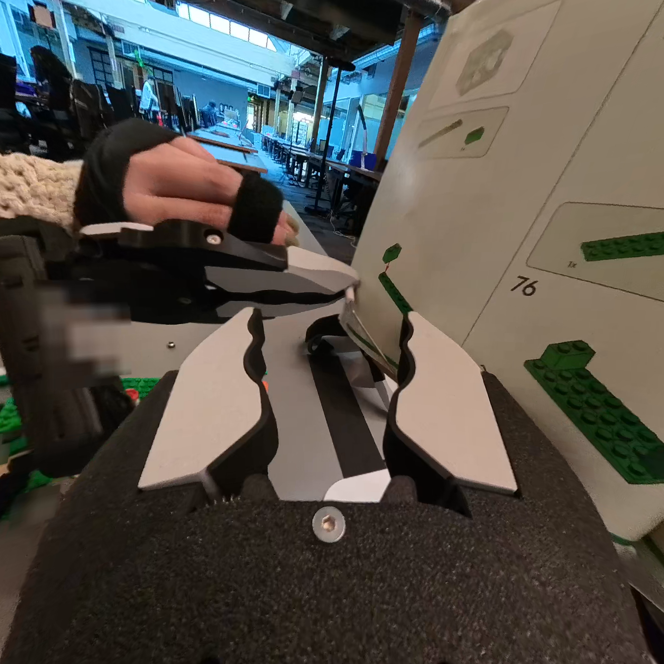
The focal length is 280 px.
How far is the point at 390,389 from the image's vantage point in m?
0.33

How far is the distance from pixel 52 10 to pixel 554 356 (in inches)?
326.07

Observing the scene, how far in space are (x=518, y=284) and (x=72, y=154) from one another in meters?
5.04

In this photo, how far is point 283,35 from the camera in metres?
4.87

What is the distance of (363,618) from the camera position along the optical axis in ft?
0.13

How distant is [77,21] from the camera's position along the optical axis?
482.7 cm

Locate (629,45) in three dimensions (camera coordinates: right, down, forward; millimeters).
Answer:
(90, -87, 85)

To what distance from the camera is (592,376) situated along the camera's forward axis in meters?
0.08

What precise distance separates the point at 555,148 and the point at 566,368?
0.251ft

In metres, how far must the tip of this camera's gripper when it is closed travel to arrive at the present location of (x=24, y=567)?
0.25

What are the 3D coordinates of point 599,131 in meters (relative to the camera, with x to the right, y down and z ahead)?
(0.085, -0.063, 0.088)

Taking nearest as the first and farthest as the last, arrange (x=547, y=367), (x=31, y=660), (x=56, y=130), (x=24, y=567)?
(x=31, y=660), (x=547, y=367), (x=24, y=567), (x=56, y=130)

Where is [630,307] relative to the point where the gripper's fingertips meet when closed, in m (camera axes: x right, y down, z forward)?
(0.084, 0.003, -0.065)

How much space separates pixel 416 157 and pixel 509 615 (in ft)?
0.60

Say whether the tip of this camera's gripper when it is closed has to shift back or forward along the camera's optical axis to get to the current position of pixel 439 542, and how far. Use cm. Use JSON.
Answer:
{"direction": "back", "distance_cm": 9.6}

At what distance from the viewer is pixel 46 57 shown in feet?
9.18

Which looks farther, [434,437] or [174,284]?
[174,284]

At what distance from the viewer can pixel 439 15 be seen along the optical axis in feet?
11.75

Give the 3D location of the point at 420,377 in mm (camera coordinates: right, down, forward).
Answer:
(28, 14, 87)

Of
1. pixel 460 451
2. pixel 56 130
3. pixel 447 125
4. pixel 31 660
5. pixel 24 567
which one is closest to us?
pixel 31 660

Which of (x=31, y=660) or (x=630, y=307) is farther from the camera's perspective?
(x=630, y=307)

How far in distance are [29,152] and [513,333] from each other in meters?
4.49

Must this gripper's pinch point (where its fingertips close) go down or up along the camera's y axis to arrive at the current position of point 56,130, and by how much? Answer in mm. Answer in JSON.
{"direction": "up", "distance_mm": 2151}

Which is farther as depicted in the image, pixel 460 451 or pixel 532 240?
pixel 532 240

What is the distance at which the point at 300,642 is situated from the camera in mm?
38

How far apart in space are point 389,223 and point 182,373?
139mm

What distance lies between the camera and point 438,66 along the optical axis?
15.9cm
